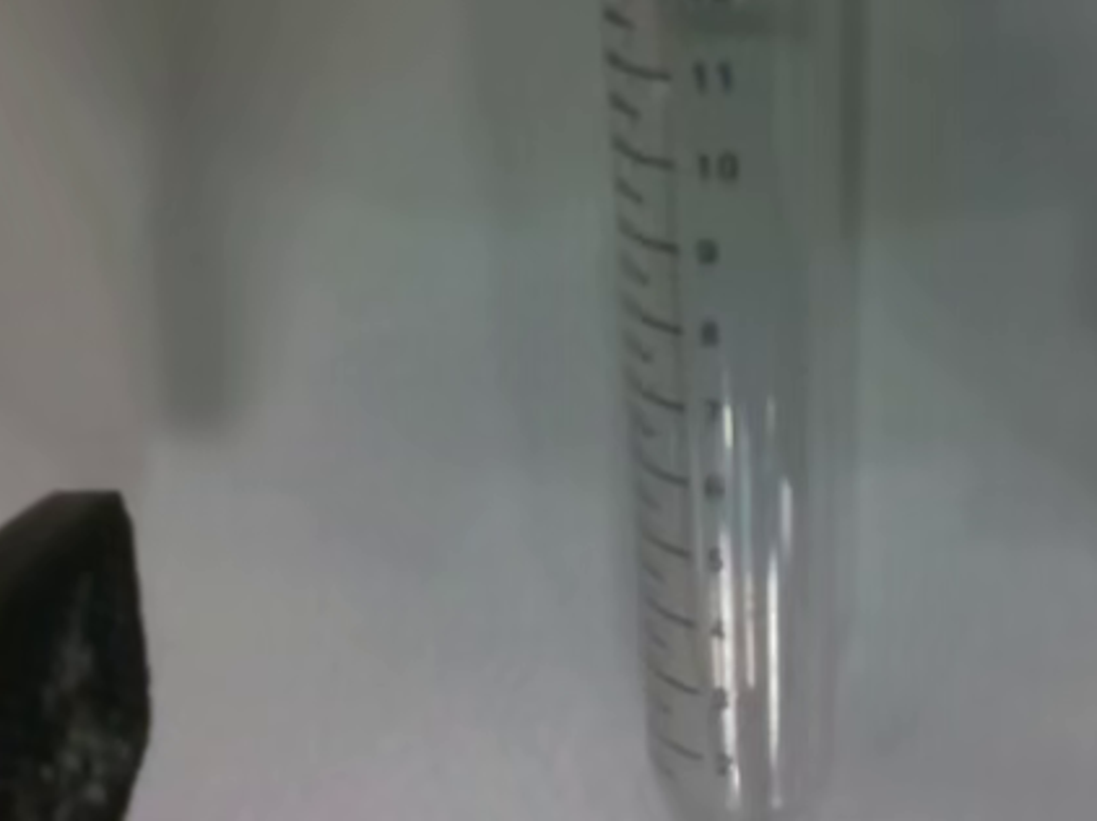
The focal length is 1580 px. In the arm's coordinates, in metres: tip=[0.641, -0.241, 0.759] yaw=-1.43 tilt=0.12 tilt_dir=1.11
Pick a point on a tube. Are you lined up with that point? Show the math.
Tube: pixel (721, 250)
Where the gripper would land: (695, 431)
Error right in the image ≈ 0.001 m
Error up in the image ≈ 0.017 m
Image right, in the arm's axes = (cos(yaw), sin(yaw)) = (cos(-1.43), sin(-1.43)) = (0.140, -0.990)
Image up, in the arm's axes = (-sin(yaw), cos(yaw)) = (0.990, 0.140)
Move = error right × image right + error up × image up = 0.001 × (0.140, -0.990) + 0.017 × (0.990, 0.140) = (0.017, 0.001) m
Target = tip + move = (0.641, -0.241) + (0.017, 0.001) = (0.658, -0.240) m
Distance to move = √(0.017² + 0.001²) = 0.017 m
Lined up (within 0.02 m)? 0.017 < 0.02, so yes
